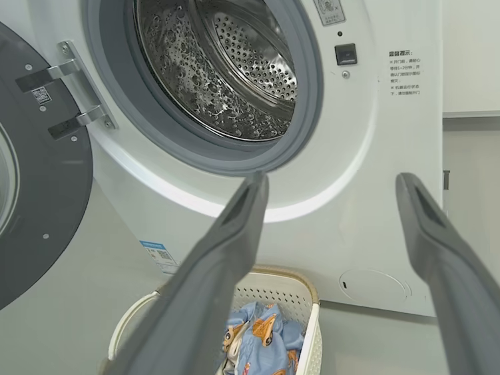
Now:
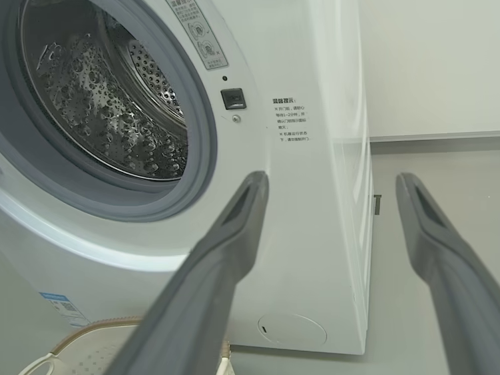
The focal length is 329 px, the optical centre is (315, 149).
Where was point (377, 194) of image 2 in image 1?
[445, 170]
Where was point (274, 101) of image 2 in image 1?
[390, 54]
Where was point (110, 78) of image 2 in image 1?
[197, 49]
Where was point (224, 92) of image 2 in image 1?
[337, 47]
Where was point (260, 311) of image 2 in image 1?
[341, 267]
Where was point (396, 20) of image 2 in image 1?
out of view
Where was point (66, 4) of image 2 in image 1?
out of view
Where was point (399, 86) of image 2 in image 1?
[474, 59]
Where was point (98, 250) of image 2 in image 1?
[198, 202]
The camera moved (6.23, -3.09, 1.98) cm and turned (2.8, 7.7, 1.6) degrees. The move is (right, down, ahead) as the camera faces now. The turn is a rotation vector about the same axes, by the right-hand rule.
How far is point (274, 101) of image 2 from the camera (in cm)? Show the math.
Match in image 1: (390, 54)
Lens distortion: small
Corrected for the turn = (390, 54) rotated by (-2.8, -7.7, -1.6) degrees = (342, 72)
Disparity in x = 342 − 274 = 68 px
Pixels from centre = 342 − 315 = 27 px
Depth = (focal length × move right − pixels from centre × move ahead) ÷ disparity = (329 × 6.23 − 27 × 1.98) ÷ 68 = (2049.67 − 53.46) ÷ 68 = 1996.21 ÷ 68 = 29.4 cm
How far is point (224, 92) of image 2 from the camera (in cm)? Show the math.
Match in image 1: (337, 47)
Lens distortion: small
Corrected for the turn = (337, 47) rotated by (-2.8, -7.7, -1.6) degrees = (290, 64)
Disparity in x = 290 − 224 = 66 px
Pixels from centre = 290 − 315 = -25 px
Depth = (focal length × move right − pixels from centre × move ahead) ÷ disparity = (329 × 6.23 − (-25) × 1.98) ÷ 66 = (2049.67 − (-49.5)) ÷ 66 = 2099.17 ÷ 66 = 31.8 cm
